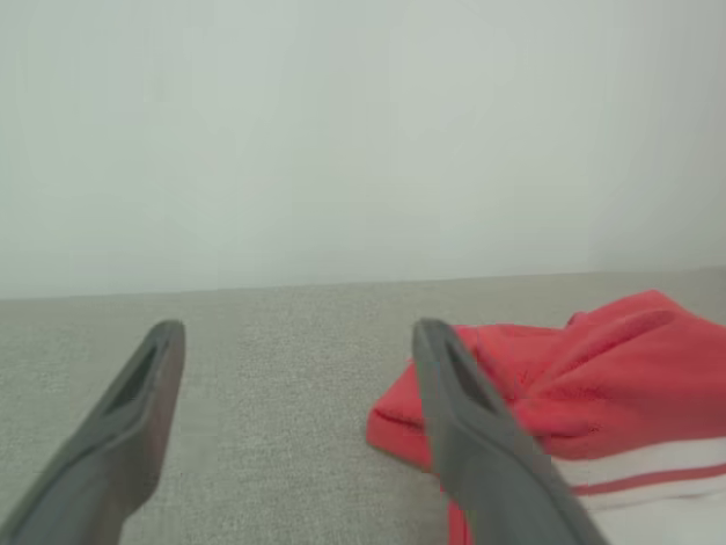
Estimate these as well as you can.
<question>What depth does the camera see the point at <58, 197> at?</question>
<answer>about 19.7in</answer>
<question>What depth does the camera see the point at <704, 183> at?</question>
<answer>about 28.1in</answer>
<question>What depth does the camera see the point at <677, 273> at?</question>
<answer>about 21.5in</answer>
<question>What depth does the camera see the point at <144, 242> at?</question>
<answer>about 21.3in</answer>
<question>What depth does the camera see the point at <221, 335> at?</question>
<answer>about 13.8in</answer>
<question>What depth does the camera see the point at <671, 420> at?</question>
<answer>about 7.3in</answer>
